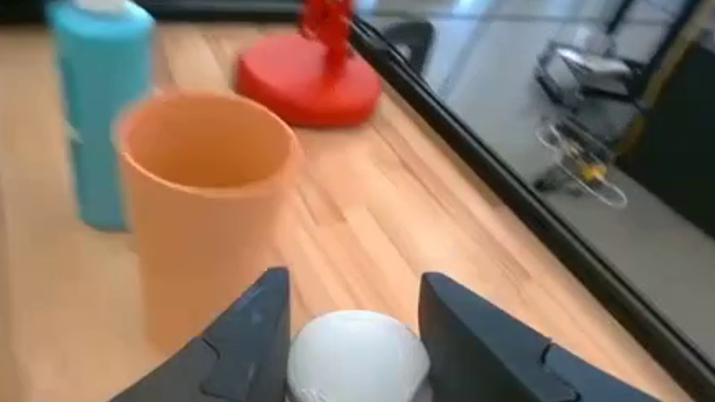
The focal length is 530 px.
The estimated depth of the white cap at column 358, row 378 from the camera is nine centimetres.
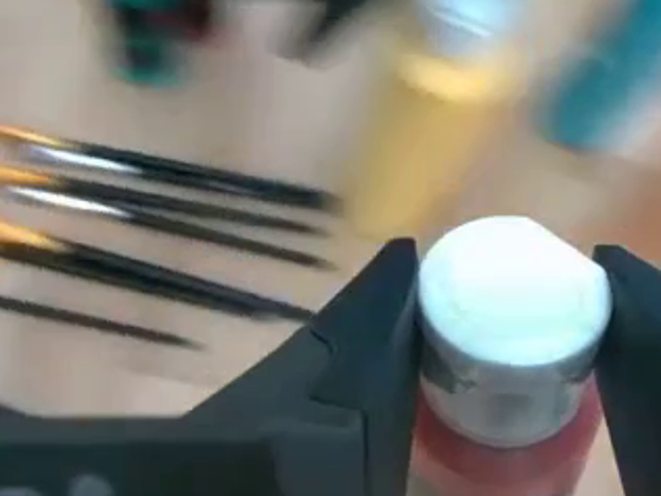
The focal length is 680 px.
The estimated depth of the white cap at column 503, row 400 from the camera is nine centimetres.
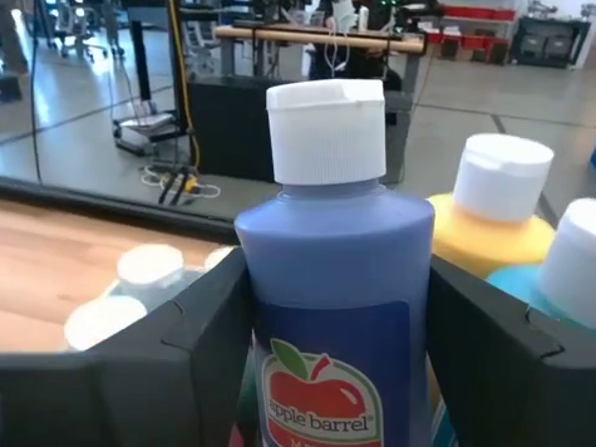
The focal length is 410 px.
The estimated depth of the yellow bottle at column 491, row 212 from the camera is thirteen centimetres.
